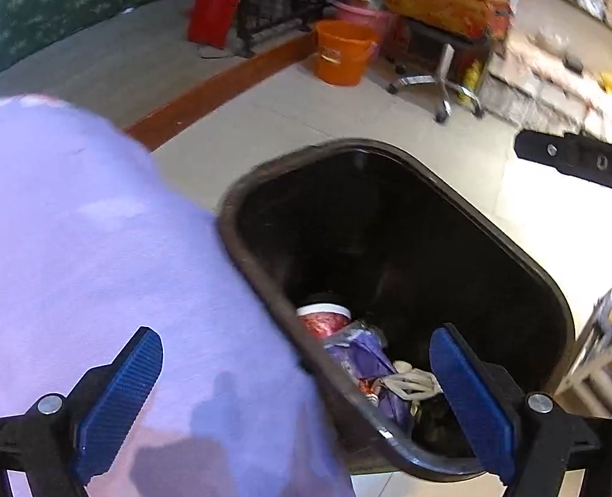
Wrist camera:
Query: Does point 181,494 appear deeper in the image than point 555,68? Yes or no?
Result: No
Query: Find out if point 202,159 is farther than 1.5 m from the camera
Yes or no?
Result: No
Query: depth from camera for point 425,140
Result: It's about 1.41 m away.
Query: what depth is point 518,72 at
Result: 1.40 m or so.
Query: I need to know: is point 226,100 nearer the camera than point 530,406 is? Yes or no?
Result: No
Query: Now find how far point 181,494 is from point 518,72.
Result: Looks like 1.93 m.
